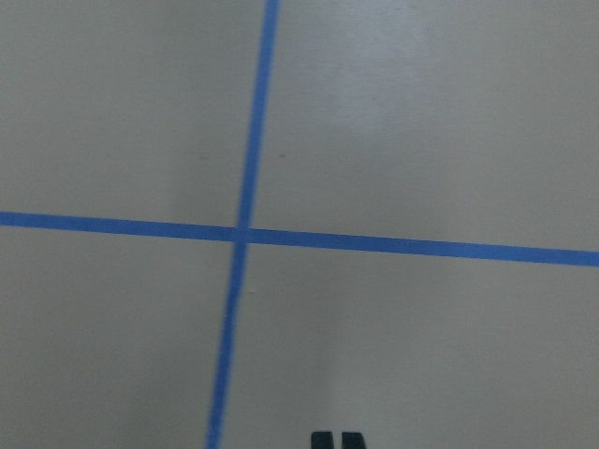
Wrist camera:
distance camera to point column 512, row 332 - 296 millimeters.
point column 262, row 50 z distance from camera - 310 millimeters.
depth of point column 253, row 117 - 307 millimeters.
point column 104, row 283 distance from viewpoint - 299 millimeters.
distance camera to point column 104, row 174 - 305 millimeters.
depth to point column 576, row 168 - 303 millimeters.
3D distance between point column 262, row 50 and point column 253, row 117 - 50 millimeters.
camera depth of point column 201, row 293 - 299 millimeters.
